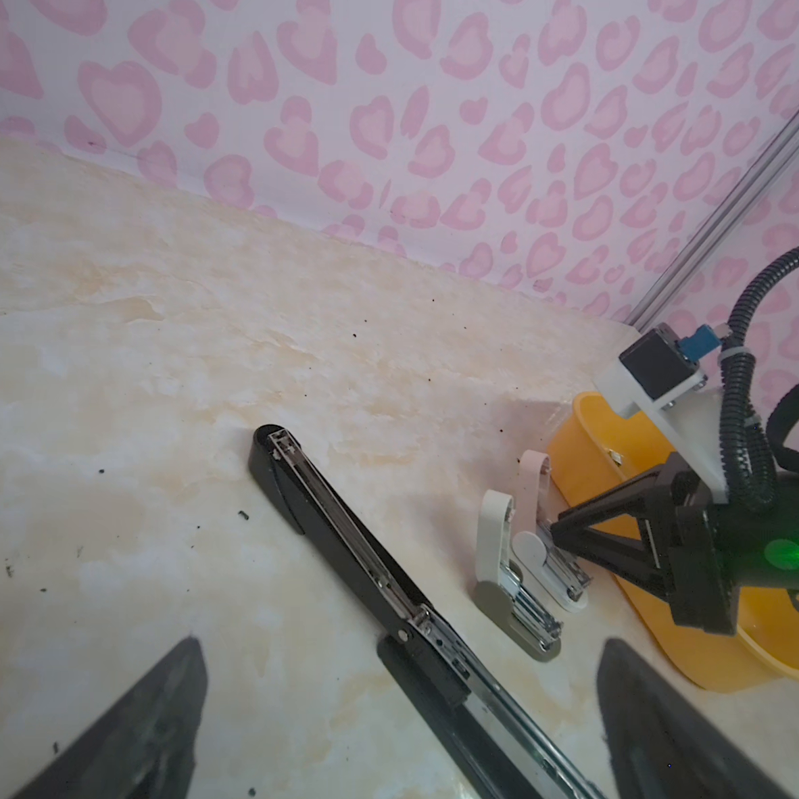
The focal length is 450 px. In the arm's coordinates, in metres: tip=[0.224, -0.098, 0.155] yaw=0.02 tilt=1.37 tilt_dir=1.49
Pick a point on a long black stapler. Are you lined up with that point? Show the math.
Long black stapler: pixel (328, 518)
Going straight down, the gripper lands: below the image
Offset right in the image ~ 0.014 m
Offset up in the image ~ 0.125 m
Image right, in the arm's axes = (cos(yaw), sin(yaw)) = (cos(0.02), sin(0.02)) = (1.000, 0.020)
Image up, in the arm's axes = (-sin(yaw), cos(yaw)) = (-0.020, 1.000)
Move = offset right * image right + offset up * image up = 0.014 * (1.000, 0.020) + 0.125 * (-0.020, 1.000) = (0.011, 0.125) m
New position = tip + move = (0.224, -0.098) + (0.011, 0.125) = (0.235, 0.027) m
Length of the move = sqrt(0.011**2 + 0.125**2) = 0.125 m
Lined up (within 0.02 m)? 0.125 >= 0.02, so no
